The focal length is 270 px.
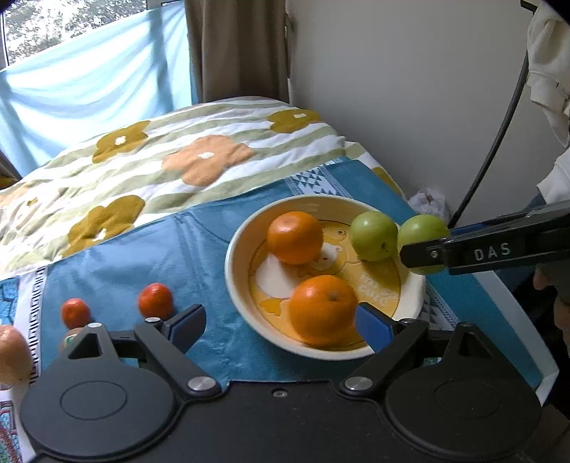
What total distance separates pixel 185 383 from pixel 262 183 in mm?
679

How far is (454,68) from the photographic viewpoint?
51.3cm

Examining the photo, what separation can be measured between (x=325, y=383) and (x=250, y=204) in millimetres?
318

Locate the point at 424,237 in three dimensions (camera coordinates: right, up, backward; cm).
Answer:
(11.3, 0.8, -18.7)

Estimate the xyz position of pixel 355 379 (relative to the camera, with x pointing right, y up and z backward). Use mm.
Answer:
(20, -35, -63)

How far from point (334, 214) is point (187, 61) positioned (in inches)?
55.49

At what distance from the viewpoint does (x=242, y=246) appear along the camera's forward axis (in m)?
0.276

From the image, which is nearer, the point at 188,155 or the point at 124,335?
the point at 124,335

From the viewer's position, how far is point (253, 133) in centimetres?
90.0

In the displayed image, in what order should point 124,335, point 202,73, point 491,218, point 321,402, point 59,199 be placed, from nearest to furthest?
point 321,402
point 124,335
point 491,218
point 59,199
point 202,73

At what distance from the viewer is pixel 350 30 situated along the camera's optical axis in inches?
29.72

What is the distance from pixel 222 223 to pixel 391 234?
0.204 meters

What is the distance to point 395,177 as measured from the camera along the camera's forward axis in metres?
0.947

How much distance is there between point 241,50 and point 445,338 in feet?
4.884

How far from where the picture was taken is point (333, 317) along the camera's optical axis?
19.9cm

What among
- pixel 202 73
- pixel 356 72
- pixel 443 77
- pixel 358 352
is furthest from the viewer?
pixel 202 73

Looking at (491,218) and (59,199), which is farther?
(59,199)

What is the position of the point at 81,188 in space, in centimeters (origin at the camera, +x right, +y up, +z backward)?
(-70.7, 21.0, -73.0)

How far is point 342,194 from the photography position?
0.375 meters

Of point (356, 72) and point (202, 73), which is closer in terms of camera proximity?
point (356, 72)

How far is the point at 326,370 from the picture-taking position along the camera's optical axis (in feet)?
0.701

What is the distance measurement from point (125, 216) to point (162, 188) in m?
0.135

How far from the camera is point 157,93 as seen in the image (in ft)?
3.910
